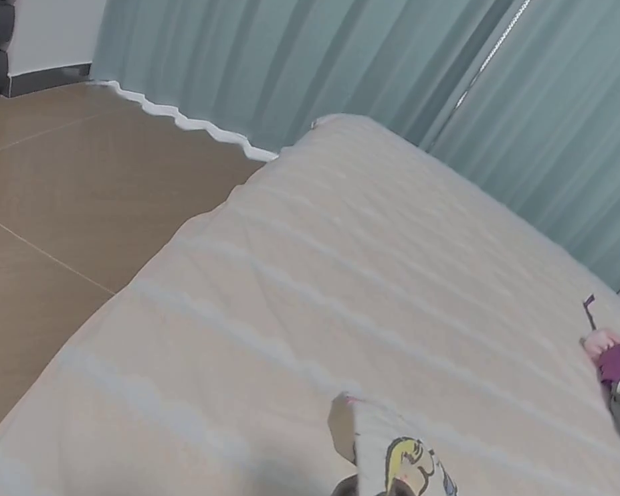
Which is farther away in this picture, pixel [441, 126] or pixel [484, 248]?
Pixel [441, 126]
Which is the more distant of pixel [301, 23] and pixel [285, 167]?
Pixel [301, 23]
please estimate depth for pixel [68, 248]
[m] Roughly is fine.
0.76 m
